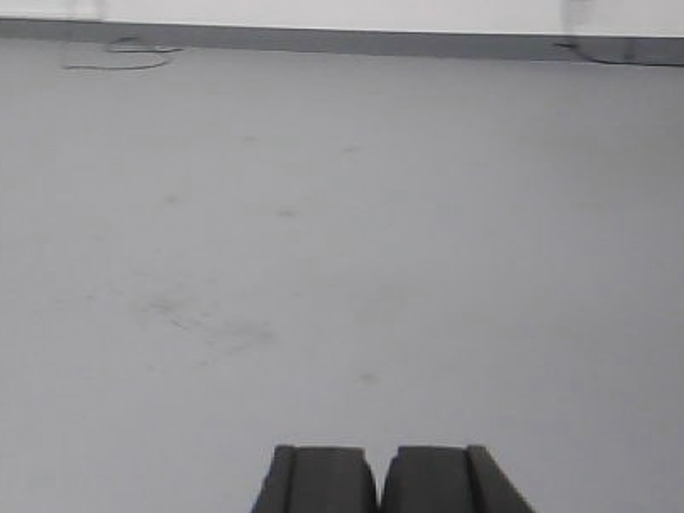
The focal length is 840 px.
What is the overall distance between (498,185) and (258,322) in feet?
2.662

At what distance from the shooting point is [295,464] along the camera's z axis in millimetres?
150

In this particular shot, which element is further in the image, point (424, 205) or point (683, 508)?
point (424, 205)

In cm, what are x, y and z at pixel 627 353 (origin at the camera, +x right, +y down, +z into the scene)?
(53.1, 18.0, 153.6)

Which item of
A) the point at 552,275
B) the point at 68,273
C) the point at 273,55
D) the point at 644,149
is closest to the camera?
the point at 552,275

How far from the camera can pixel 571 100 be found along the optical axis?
2.677 m

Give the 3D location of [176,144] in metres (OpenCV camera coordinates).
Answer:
(-0.510, -0.346, 2.641)

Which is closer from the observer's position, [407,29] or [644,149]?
[644,149]

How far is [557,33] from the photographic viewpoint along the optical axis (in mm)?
2966

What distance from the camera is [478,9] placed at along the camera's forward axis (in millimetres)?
3030

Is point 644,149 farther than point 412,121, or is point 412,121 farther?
point 412,121

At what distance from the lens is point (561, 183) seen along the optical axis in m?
2.176

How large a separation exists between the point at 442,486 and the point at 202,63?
3.357 m

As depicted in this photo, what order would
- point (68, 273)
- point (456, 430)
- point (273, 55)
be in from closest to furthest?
point (456, 430)
point (68, 273)
point (273, 55)

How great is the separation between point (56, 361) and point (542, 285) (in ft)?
3.295

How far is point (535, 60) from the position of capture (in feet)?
9.979

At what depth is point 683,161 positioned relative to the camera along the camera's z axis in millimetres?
2220

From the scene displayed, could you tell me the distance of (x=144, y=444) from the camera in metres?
1.450

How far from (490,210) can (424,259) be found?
284mm

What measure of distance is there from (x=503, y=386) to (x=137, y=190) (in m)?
1.295

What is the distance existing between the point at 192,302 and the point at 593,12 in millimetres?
1847

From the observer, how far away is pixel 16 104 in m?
3.101

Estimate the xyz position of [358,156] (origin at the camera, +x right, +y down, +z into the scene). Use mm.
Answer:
(47, -290, 2443)
